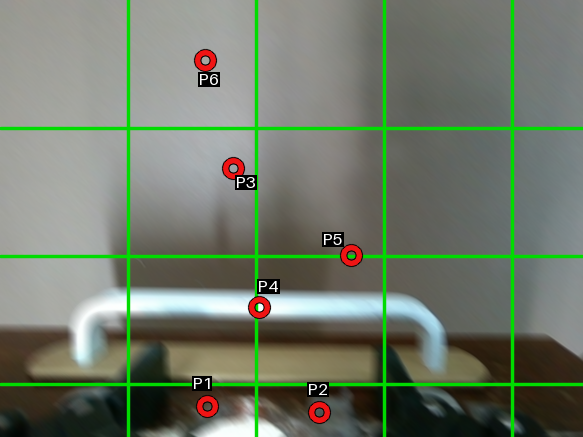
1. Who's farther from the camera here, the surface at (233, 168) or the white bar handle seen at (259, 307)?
the surface at (233, 168)
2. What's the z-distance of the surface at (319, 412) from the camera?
13.5 cm
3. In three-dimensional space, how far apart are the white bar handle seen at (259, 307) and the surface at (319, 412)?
4.8 cm
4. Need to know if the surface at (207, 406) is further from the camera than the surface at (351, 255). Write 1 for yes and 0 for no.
0
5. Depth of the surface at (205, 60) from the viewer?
25.9 cm
